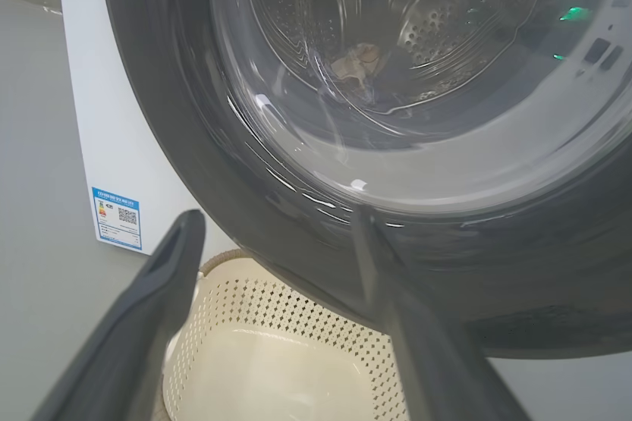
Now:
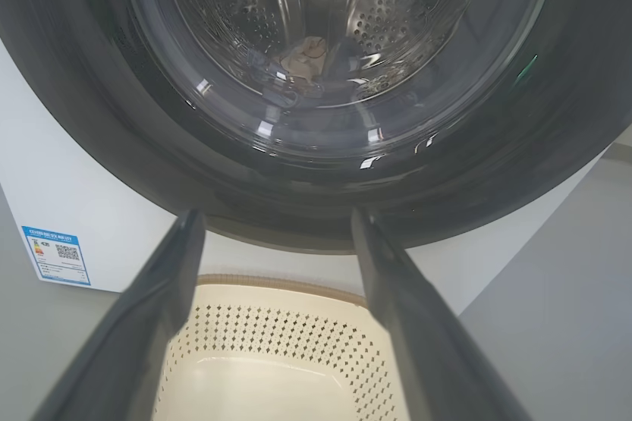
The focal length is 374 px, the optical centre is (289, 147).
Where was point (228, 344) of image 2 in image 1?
[259, 319]
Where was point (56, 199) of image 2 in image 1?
[127, 166]
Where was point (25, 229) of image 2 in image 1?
[94, 190]
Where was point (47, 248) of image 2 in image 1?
[110, 210]
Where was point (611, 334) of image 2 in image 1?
out of view
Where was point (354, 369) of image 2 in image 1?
[375, 359]
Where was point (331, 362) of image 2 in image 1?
[353, 350]
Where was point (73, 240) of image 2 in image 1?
[135, 205]
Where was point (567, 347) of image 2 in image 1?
[588, 373]
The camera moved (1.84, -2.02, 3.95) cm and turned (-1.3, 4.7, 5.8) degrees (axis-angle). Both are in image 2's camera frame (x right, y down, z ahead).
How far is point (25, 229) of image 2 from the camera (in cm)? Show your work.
Match in image 1: (94, 190)
Lens distortion: too large to triangulate
Depth by eye ≈ 41.1 cm
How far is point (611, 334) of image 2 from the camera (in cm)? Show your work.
Match in image 1: out of view, so can't triangulate
Depth by eye ≈ 62.9 cm
